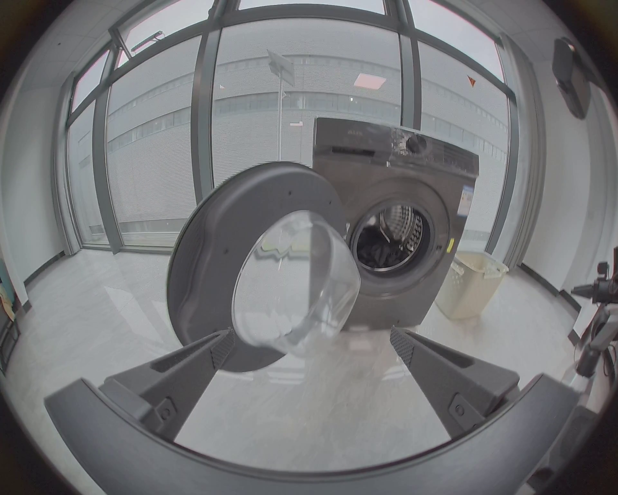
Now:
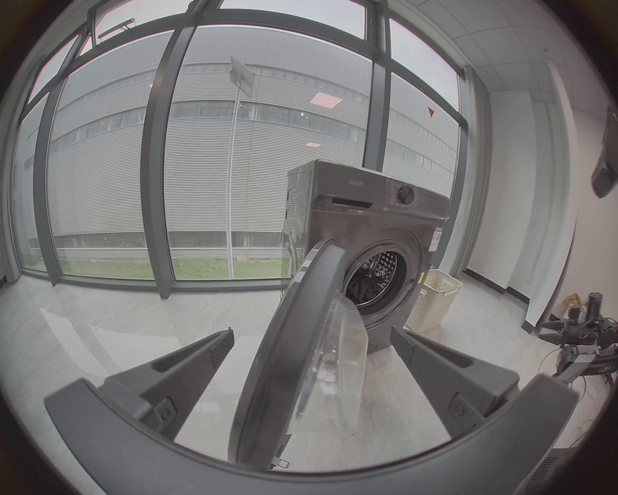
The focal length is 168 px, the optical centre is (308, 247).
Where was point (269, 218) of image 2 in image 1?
hidden
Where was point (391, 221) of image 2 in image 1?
[401, 171]
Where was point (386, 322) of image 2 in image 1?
[409, 292]
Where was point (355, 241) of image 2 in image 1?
[360, 191]
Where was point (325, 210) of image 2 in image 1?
[325, 160]
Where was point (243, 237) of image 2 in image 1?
hidden
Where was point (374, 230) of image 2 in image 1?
[383, 180]
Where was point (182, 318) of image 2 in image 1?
hidden
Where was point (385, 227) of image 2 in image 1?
[395, 177]
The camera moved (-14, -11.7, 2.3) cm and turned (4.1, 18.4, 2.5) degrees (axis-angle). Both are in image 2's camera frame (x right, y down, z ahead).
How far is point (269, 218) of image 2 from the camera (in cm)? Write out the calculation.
Match in image 1: hidden, so can't triangulate
Estimated depth: about 113.2 cm
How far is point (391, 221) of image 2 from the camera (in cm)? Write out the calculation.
Match in image 1: (401, 171)
Lens distortion: too large to triangulate
Estimated depth: about 47.9 cm
